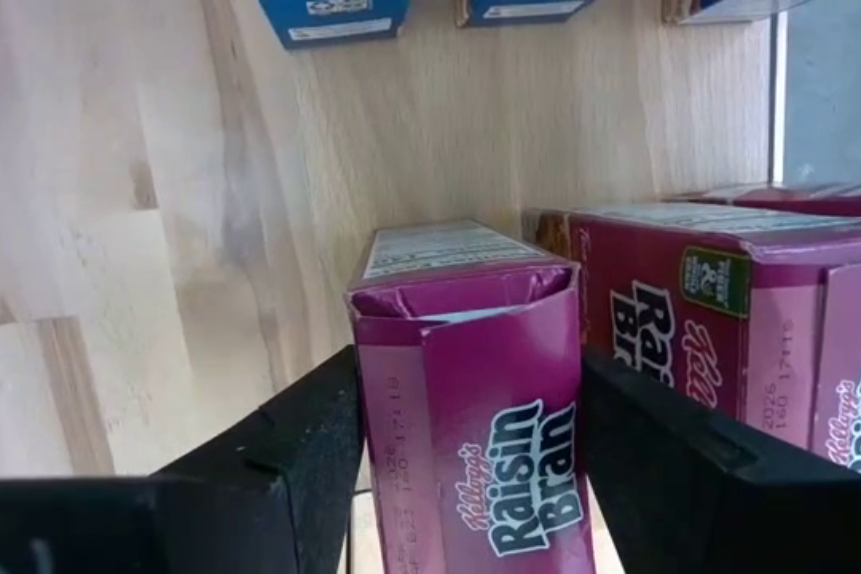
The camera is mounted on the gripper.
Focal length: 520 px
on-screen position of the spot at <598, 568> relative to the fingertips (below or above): below
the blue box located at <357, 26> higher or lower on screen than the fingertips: higher
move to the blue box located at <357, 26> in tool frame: 33 mm to the left / 75 mm up / 86 mm forward
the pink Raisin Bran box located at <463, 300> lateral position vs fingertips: 5 mm to the left
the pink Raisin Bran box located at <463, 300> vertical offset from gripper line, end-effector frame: 21 mm up
